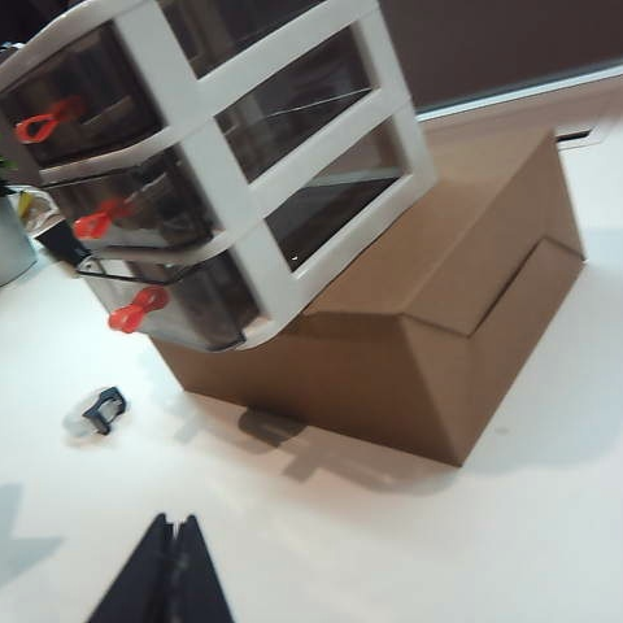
depth of the brown box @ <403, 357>:
10.1 in.
hand lateral shift for the brown box:
3.1 in to the right.
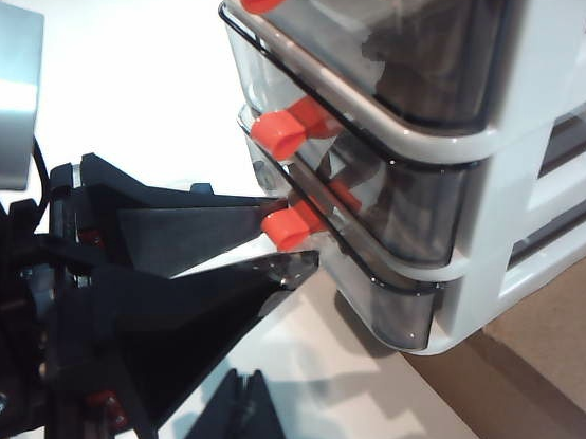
depth of the drawer @ <404, 23>:
4.1 in.
hand lateral shift for the drawer @ <404, 23>:
1.3 in to the right.
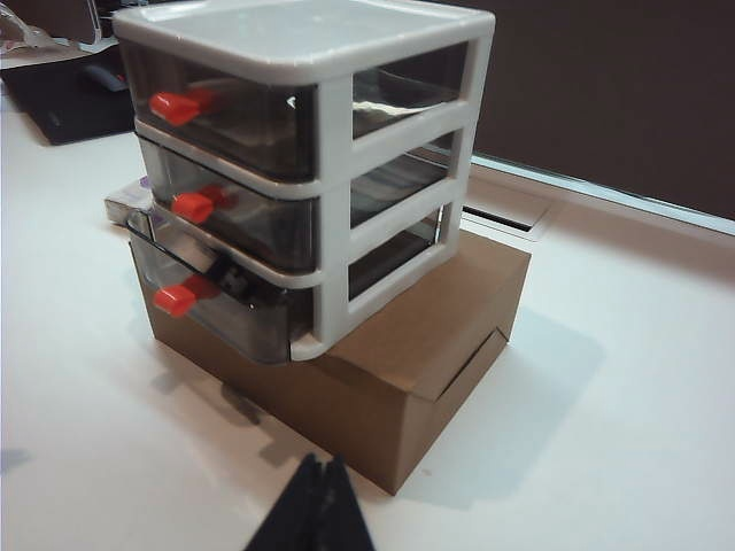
depth of the brown box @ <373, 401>:
11.2 in.
hand lateral shift for the brown box:
0.2 in to the right.
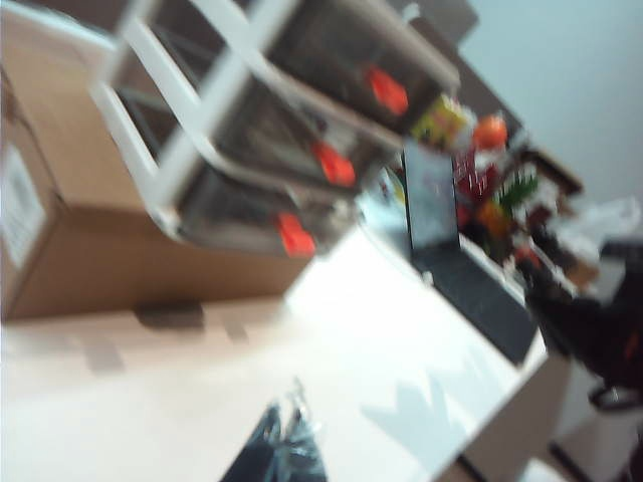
depth of the brown box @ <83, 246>:
9.5 in.
hand lateral shift for the brown box:
4.8 in to the left.
